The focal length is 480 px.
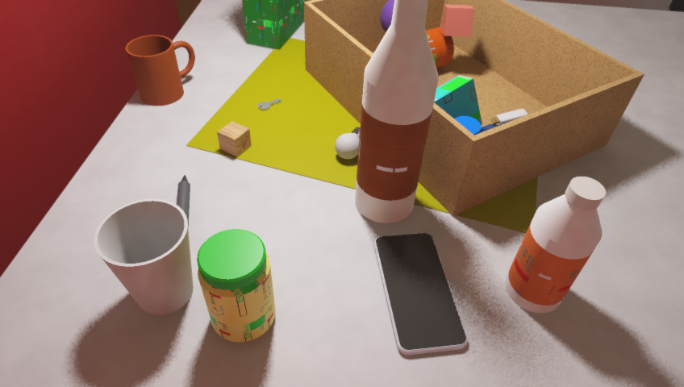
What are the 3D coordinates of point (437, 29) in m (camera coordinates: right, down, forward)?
(0.163, -0.281, 0.827)

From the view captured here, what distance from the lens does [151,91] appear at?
741 millimetres

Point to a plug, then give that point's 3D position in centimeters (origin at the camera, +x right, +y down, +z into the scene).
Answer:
(508, 116), at (23.6, -10.9, 68.5)

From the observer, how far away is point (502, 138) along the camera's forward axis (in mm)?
554

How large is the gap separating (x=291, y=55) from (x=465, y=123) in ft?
1.329

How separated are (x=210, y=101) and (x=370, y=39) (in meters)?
0.311

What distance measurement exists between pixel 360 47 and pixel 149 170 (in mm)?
334

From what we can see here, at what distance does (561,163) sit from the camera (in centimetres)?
68.3

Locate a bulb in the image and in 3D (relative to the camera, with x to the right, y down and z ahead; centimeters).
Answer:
[348,144], at (0.9, -6.6, 65.6)

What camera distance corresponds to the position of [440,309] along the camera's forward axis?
50.5 centimetres

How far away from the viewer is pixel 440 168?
59.9 cm

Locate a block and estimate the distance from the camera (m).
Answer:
(234, 139), 0.656 m

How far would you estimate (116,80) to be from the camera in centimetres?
94.9

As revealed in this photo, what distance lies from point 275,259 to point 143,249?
5.54 inches

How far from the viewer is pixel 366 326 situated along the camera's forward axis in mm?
497

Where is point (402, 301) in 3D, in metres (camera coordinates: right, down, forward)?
(0.064, 0.114, 0.511)

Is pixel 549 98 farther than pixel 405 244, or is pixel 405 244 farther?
pixel 549 98

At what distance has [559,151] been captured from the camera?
654 millimetres

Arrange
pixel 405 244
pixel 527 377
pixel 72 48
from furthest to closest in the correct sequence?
pixel 72 48 → pixel 405 244 → pixel 527 377

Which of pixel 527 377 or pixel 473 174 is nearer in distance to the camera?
pixel 527 377
